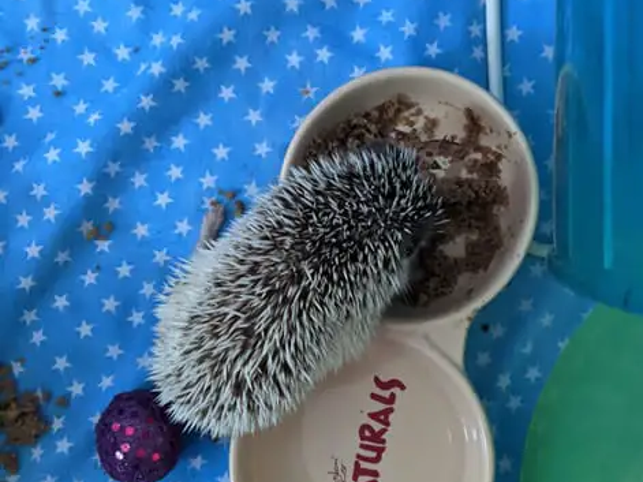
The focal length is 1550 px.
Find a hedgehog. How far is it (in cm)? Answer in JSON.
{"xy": [290, 290], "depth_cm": 57.6}
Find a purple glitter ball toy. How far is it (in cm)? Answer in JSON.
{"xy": [137, 440], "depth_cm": 63.5}
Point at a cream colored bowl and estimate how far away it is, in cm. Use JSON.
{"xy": [391, 403], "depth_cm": 65.0}
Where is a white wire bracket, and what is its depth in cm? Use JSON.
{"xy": [496, 11], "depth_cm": 65.5}
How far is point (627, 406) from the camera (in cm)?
64.4
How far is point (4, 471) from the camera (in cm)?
66.7
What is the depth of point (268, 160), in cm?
66.3
